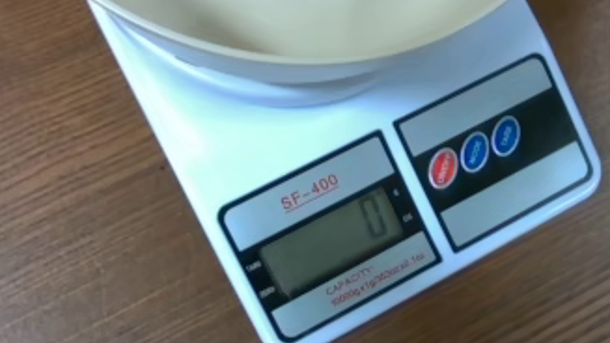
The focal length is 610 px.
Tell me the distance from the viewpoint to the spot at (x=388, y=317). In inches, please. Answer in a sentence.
It's roughly 9.3 inches from the lens.

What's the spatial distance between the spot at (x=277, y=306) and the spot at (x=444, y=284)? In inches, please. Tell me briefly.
2.8 inches or so.

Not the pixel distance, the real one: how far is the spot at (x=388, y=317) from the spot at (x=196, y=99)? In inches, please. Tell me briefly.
Looks like 4.4 inches.

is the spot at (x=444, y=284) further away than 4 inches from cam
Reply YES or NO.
YES.

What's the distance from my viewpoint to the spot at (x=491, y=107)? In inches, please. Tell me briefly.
About 9.1 inches.

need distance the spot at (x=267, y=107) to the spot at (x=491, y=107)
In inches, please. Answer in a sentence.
They're about 3.4 inches apart.

